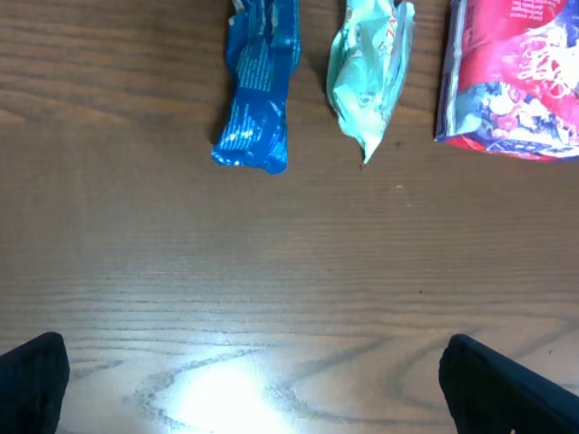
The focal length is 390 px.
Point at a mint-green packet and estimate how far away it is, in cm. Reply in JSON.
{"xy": [374, 39], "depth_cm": 27.8}
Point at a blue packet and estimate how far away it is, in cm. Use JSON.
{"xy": [264, 48], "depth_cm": 27.4}
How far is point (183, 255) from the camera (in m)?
0.302
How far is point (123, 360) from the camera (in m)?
0.298
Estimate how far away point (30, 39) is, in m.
0.277
